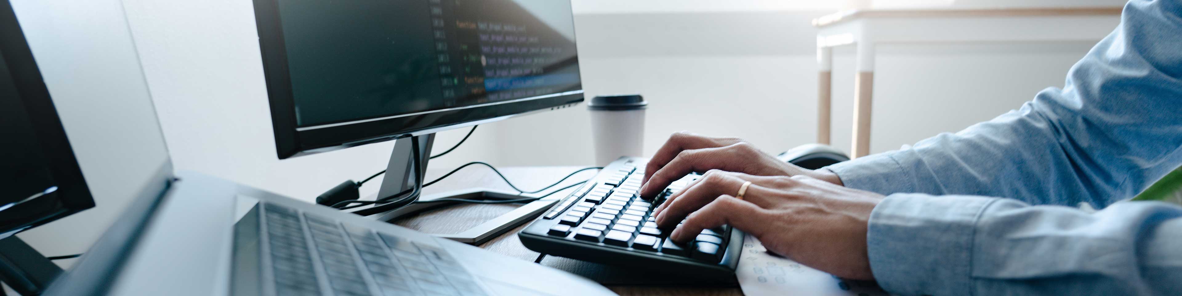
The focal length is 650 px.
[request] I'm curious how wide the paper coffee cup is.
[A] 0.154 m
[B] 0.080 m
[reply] B
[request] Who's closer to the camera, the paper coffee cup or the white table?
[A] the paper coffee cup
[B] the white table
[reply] A
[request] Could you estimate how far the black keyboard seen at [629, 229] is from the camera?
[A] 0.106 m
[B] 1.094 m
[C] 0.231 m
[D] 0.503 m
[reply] D
